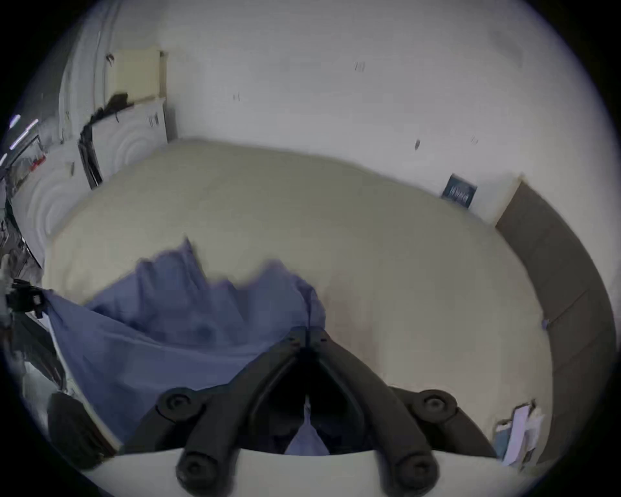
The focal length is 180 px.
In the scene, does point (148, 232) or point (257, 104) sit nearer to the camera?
point (148, 232)

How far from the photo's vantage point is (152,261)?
0.938ft

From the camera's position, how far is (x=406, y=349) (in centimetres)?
25.0

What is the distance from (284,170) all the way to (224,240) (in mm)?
466

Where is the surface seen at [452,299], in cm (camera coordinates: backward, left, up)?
(-32.3, -31.8, -11.3)

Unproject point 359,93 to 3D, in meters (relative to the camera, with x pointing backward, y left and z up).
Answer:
(-0.601, -0.213, 0.684)

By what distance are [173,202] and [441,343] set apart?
792mm

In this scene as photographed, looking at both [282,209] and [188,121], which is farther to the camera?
[188,121]

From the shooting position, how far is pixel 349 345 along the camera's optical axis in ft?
0.833

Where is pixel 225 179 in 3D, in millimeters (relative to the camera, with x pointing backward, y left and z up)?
(-618, 320, 263)

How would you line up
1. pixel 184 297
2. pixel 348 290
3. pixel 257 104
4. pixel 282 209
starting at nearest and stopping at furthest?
pixel 184 297, pixel 348 290, pixel 282 209, pixel 257 104

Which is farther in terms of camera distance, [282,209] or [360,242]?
[282,209]

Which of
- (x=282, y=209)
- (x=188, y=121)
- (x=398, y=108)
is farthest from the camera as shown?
(x=188, y=121)

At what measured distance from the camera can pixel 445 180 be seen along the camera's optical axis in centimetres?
70.8

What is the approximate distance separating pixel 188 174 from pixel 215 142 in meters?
0.497

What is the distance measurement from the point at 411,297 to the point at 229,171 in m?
0.764

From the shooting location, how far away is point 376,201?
0.605 m

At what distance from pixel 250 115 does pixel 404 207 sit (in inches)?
35.78

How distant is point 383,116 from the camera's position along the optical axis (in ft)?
2.093

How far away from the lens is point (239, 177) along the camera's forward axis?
25.12 inches

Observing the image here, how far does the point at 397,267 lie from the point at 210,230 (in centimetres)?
44.3

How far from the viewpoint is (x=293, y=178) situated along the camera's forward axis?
661 mm

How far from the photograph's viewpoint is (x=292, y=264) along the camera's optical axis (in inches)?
13.98
